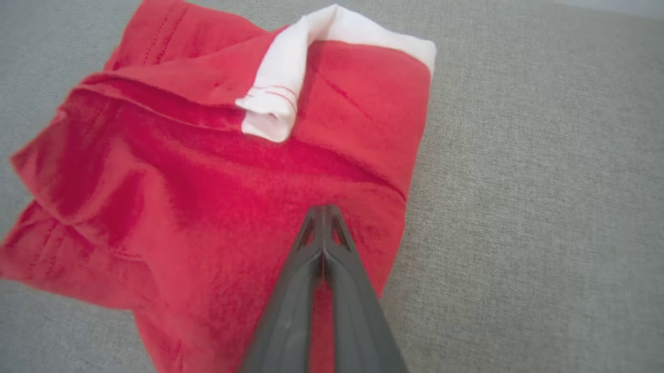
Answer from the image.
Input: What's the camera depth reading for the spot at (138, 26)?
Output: 12.5 cm
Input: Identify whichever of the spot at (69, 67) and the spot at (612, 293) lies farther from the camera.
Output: the spot at (69, 67)
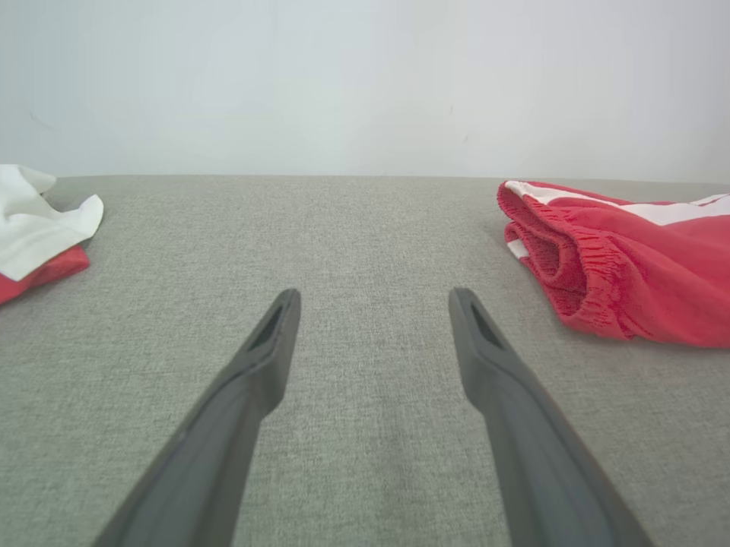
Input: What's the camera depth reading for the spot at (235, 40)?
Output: 46.8 cm
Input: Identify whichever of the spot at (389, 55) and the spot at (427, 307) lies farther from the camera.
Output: the spot at (389, 55)
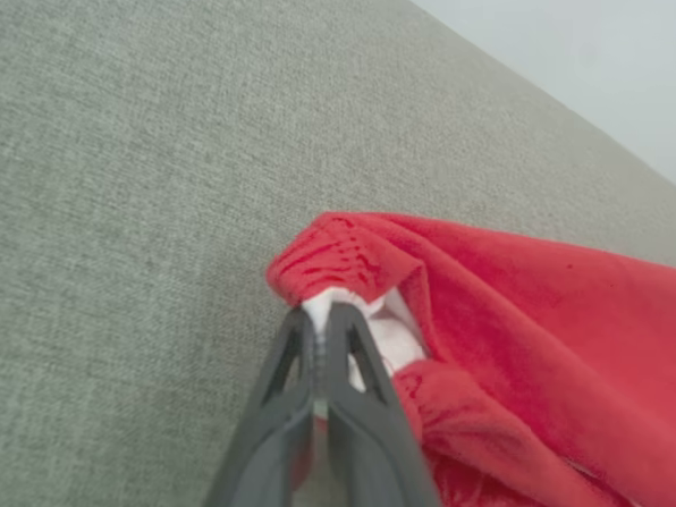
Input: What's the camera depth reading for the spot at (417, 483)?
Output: 6.7 cm
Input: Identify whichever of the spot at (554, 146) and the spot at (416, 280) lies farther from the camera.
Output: the spot at (554, 146)
